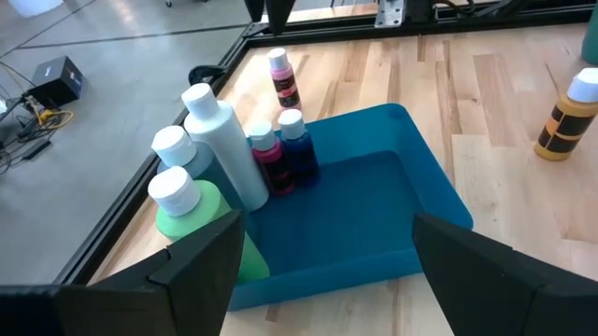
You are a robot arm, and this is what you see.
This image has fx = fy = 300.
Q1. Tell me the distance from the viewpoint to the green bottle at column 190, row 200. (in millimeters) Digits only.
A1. 204

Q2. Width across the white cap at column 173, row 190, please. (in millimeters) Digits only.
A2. 26

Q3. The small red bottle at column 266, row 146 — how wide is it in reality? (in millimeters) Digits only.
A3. 30

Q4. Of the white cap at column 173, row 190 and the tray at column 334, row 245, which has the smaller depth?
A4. white cap

